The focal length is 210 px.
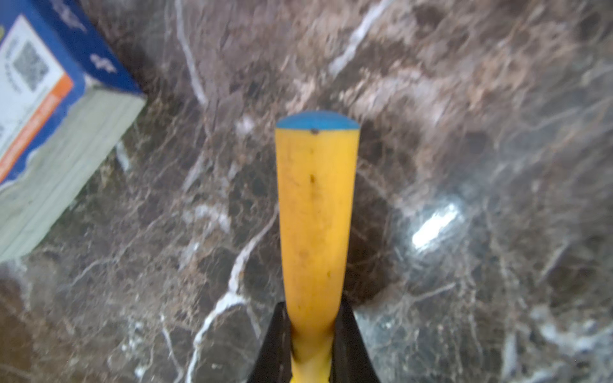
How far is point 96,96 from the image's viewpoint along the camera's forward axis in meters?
0.081

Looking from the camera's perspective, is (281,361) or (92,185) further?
(92,185)

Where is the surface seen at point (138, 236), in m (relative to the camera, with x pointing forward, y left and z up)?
(0.115, 0.089, -0.022)

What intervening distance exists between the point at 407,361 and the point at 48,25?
0.189 metres

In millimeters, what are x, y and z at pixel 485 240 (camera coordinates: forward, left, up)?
(83, -70, -17)

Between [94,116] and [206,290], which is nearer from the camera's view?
[94,116]

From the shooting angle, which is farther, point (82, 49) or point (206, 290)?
point (206, 290)

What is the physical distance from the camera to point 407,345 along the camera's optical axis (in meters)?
0.097

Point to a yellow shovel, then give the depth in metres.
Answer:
(315, 206), 0.066 metres

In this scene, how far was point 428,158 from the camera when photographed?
8.1 cm

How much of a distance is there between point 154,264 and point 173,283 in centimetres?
1.4

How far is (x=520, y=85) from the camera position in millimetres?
72

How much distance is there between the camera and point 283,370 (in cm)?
7.4

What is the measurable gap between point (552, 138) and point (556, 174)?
12mm

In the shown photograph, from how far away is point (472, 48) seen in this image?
7.2 cm

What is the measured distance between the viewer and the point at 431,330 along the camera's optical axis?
0.307 feet

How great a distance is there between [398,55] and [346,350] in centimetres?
9.4

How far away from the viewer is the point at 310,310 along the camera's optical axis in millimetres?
82
